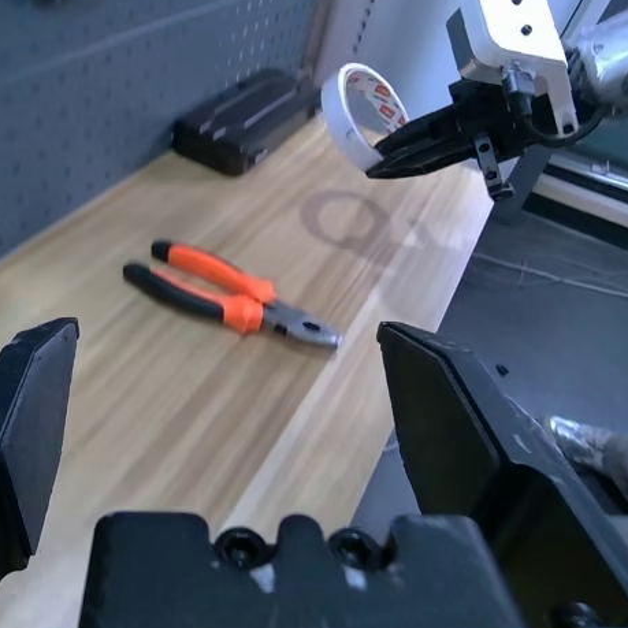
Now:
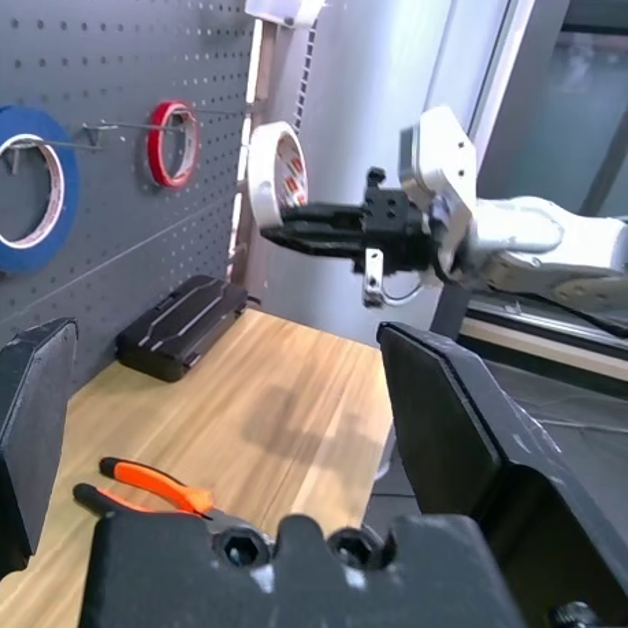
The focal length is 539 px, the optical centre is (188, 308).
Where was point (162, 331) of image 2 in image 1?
[226, 120]
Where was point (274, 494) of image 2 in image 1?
[345, 291]
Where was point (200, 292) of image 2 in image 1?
[270, 86]
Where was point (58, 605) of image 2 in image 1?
[108, 372]
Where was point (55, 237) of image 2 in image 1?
out of view
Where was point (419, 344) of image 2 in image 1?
on the gripper
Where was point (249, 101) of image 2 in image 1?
out of view
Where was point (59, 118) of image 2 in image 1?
out of view
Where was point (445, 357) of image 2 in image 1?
on the gripper
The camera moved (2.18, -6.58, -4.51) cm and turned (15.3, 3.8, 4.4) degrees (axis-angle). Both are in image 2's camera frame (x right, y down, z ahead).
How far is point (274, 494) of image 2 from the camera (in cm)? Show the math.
Match in image 1: (345, 291)
Lens distortion: small
With the camera's turn undone = (345, 291) rotated by (-15.3, -3.8, -4.4) degrees = (314, 425)
Disparity in y = 425 - 494 = -69 px
Pixels from centre = 425 - 308 = 117 px
Depth = (focal length × move down - pixels from centre × move ahead) / disparity = (539 × (-6.58) - 117 × (-4.51)) / (-69) = (-3546.62 - (-527.67)) / (-69) = -3018.95 / (-69) = 43.8 cm
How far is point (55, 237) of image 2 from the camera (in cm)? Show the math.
Match in image 1: out of view, so can't triangulate
Depth ≈ 42.5 cm
